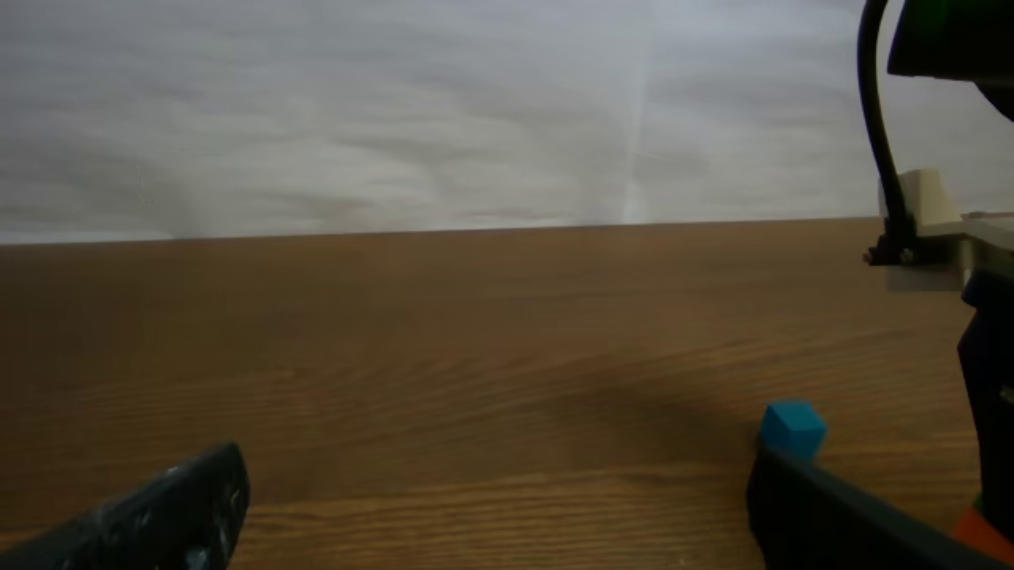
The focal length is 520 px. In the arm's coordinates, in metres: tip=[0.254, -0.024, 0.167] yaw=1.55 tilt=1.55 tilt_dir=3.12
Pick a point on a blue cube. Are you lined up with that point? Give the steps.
Blue cube: at (794, 428)
Where the gripper would land if it went straight down: below the picture
Gap right in the picture ≈ 0.178 m
Gap up in the picture ≈ 0.184 m
Picture right, in the arm's axes = (cos(yaw), sin(yaw)) = (cos(1.55), sin(1.55)) = (0.021, 1.000)
Picture up, in the arm's axes = (-sin(yaw), cos(yaw)) = (-1.000, 0.021)
Move = gap right × picture right + gap up × picture up = 0.178 × (0.021, 1.000) + 0.184 × (-1.000, 0.021) = (-0.180, 0.182) m
Goal = tip + move = (0.254, -0.024) + (-0.180, 0.182) = (0.074, 0.158) m
Distance to move = √((-0.180)² + 0.182²) = 0.256 m
Lined up (within 0.02 m)? 0.256 ≥ 0.02, so no
